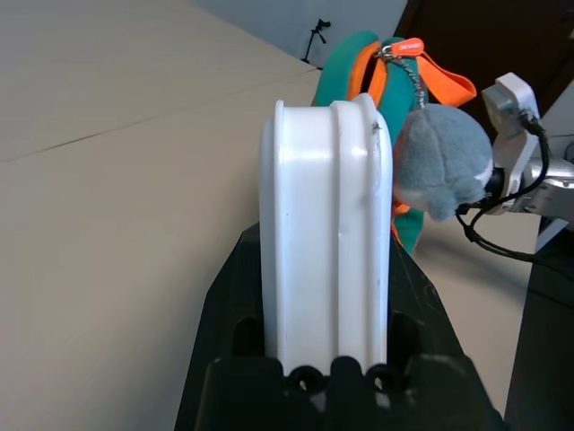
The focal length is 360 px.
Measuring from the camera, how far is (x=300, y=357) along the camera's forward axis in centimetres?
7.6

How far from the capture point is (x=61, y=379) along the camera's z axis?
0.852 feet

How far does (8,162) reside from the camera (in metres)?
0.393

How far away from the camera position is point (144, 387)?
27.2cm

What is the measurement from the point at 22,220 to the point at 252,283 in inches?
14.20

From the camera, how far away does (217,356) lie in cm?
6.9

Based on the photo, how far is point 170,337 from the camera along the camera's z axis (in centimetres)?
30.8

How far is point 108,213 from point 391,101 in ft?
1.024

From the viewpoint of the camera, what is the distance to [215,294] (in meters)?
0.085

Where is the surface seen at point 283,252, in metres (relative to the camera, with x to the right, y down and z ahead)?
(-0.001, 0.008, 0.076)

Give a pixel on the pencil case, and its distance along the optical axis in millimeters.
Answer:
[328, 225], 76 millimeters

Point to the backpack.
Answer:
(362, 67)

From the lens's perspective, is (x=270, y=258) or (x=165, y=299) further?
(x=165, y=299)

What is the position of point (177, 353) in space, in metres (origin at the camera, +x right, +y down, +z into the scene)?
(-0.094, 0.116, 0.299)

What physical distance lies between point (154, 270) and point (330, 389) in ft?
1.058

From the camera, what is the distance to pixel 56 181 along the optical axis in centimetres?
39.4

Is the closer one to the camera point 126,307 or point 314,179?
point 314,179

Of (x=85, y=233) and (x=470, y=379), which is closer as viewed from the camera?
(x=470, y=379)
